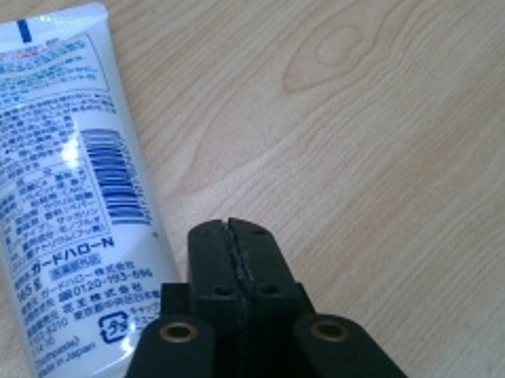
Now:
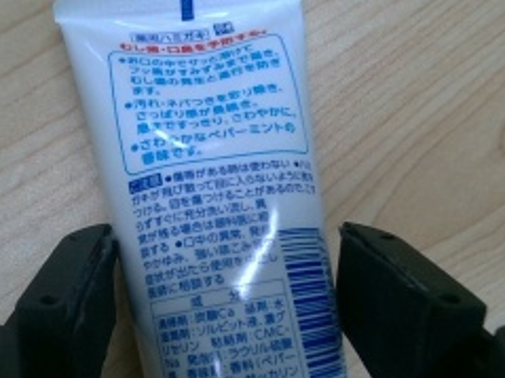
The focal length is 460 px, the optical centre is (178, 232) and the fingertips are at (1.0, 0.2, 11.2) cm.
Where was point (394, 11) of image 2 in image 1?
[183, 19]
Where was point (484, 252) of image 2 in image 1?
[293, 160]
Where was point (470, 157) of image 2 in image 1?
[262, 98]
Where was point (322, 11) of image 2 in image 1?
[130, 27]
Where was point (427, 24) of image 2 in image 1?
[209, 23]
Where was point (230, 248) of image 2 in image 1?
[44, 146]
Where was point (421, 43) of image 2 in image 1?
[207, 34]
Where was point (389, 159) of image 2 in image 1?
[199, 109]
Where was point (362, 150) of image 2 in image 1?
[177, 106]
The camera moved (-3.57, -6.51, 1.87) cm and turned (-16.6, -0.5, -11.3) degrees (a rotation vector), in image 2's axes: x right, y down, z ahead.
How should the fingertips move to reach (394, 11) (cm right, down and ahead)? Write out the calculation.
Match in image 1: (183, 19)
Lens distortion: small
Corrected for the turn = (183, 19) rotated by (16.6, 0.5, 11.3) degrees = (254, -166)
Parallax in y = -166 − 11 = -177 px
Pixels from centre = -166 − 232 = -398 px
Depth = (focal length × move down − pixels from centre × move ahead) / parallax = (460 × (-6.51) − (-398) × 1.87) / (-177) = (-2994.6 − (-744.26)) / (-177) = -2250.34 / (-177) = 12.7 cm
Right of the camera = (x − centre x) × depth / focal length = (394 − 178) × 12.7 / 460 = 6.0 cm
Down from the camera = (y − centre y) × depth / focal length = (11 − 232) × 12.7 / 460 = -6.1 cm
From the fingertips = (right, down, depth) − fingertips = (6.0, -6.1, 12.7) − (1.0, 0.2, 11.2) = (5.0, -6.3, 1.5) cm
Between the fingers? no
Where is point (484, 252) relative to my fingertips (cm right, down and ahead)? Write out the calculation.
Match in image 1: (293, 160)
Lens distortion: small
Corrected for the turn = (293, 160) rotated by (16.6, 0.5, 11.3) degrees = (334, 41)
Parallax in y = 41 − 252 = -211 px
Pixels from centre = 41 − 232 = -191 px
Depth = (focal length × move down − pixels from centre × move ahead) / parallax = (460 × (-6.51) − (-191) × 1.87) / (-211) = (-2994.6 − (-357.17)) / (-211) = -2637.43 / (-211) = 12.5 cm
Right of the camera = (x − centre x) × depth / focal length = (484 − 178) × 12.5 / 460 = 8.3 cm
Down from the camera = (y − centre y) × depth / focal length = (252 − 232) × 12.5 / 460 = 0.5 cm
From the fingertips = (right, down, depth) − fingertips = (8.3, 0.5, 12.5) − (1.0, 0.2, 11.2) = (7.3, 0.3, 1.3) cm
Between the fingers? no
